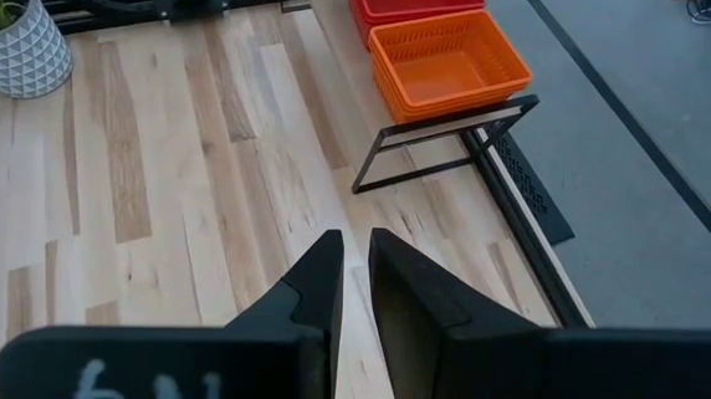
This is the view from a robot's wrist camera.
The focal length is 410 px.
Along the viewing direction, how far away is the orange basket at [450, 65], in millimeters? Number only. 507
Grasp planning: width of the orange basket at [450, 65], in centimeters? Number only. 16.0
